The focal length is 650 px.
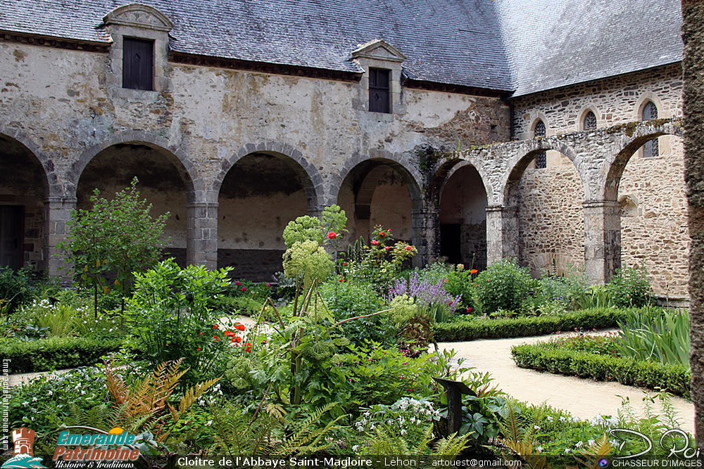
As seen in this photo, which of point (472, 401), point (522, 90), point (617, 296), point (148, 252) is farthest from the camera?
point (522, 90)

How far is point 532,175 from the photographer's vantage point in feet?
52.9

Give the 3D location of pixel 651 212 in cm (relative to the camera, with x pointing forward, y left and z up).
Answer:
(1375, -637, 46)

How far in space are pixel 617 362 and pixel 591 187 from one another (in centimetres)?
651

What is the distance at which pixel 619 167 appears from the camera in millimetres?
11938

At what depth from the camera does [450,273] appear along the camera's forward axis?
11188 mm

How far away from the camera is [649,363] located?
20.0 feet

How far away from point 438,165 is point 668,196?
5026 mm

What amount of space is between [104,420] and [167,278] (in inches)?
57.0

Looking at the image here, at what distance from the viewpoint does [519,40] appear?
57.1ft

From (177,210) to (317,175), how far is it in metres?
3.97

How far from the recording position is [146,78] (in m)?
13.0

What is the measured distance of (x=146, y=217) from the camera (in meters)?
8.84

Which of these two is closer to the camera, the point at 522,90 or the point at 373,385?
the point at 373,385

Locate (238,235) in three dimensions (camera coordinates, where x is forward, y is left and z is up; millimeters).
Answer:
(16688, 2935, -18)

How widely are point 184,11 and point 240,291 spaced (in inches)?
243

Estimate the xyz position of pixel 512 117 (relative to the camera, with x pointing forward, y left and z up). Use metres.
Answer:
(16.59, -4.11, 3.00)

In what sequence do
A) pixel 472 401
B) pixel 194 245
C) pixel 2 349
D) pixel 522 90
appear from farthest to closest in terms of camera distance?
pixel 522 90
pixel 194 245
pixel 2 349
pixel 472 401

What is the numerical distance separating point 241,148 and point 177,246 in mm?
3604

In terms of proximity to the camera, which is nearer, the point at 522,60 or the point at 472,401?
the point at 472,401

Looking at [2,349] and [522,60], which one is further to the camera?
[522,60]

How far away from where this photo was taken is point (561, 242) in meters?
15.4

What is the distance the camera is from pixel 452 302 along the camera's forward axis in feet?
33.0
